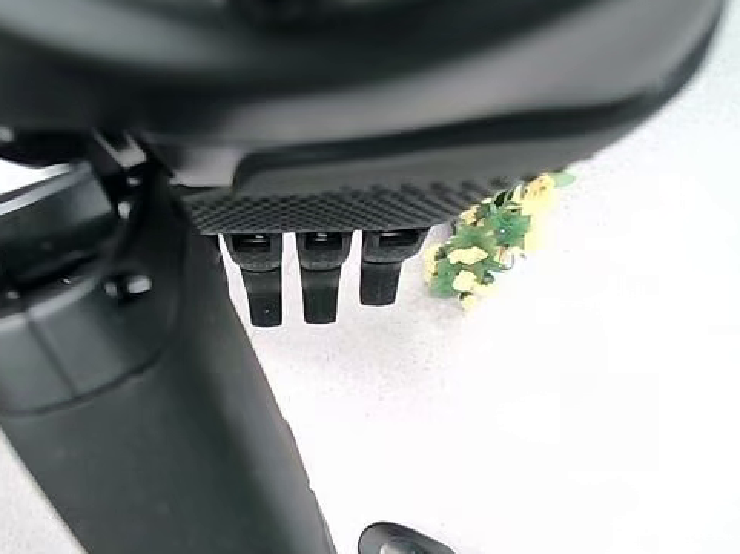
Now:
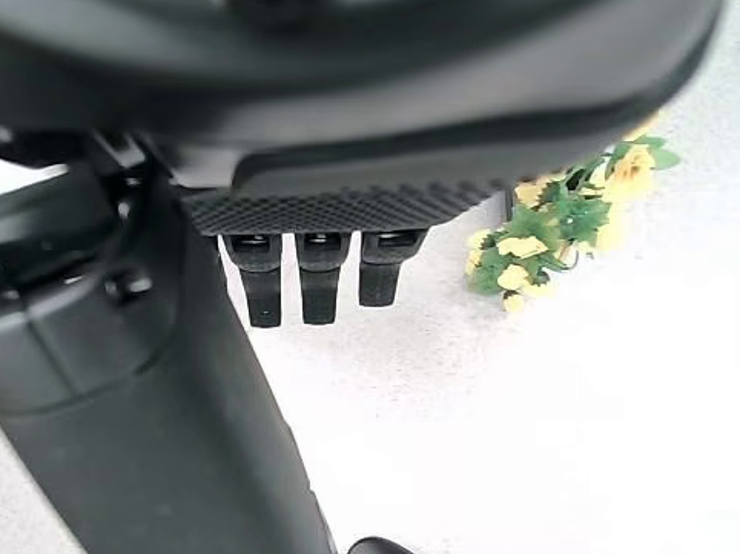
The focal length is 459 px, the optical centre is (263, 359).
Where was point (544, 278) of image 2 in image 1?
[490, 279]
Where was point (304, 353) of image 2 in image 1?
[295, 369]
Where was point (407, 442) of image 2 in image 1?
[396, 434]
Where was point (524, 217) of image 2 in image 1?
[465, 231]
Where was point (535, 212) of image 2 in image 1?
[473, 227]
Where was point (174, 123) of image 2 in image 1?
on the gripper
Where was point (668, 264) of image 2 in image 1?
[589, 255]
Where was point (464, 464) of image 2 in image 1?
[448, 446]
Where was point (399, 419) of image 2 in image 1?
[387, 415]
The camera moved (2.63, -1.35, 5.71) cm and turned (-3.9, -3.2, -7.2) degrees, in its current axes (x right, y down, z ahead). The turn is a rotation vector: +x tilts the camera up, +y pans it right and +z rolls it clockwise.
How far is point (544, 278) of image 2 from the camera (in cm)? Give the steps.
In image 1: (490, 279)
Lens distortion: small
Corrected for the turn = (490, 279) rotated by (3.9, 3.2, 7.2) degrees = (537, 276)
Shift in x = 537 - 544 = -7 px, too small to triangulate
Estimated depth ~ 43.8 cm
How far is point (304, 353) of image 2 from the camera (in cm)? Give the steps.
In image 1: (295, 369)
Lens distortion: small
Corrected for the turn = (295, 369) rotated by (3.9, 3.2, 7.2) degrees = (321, 343)
Shift in x = 321 - 304 = 17 px
Pixels from centre = 321 - 263 = 58 px
Depth = (focal length * move right - pixels from centre * move ahead) / shift = (459 * 2.63 - 58 * 5.71) / 17 = (1207.17 - 331.18) / 17 = 875.99 / 17 = 51.5 cm
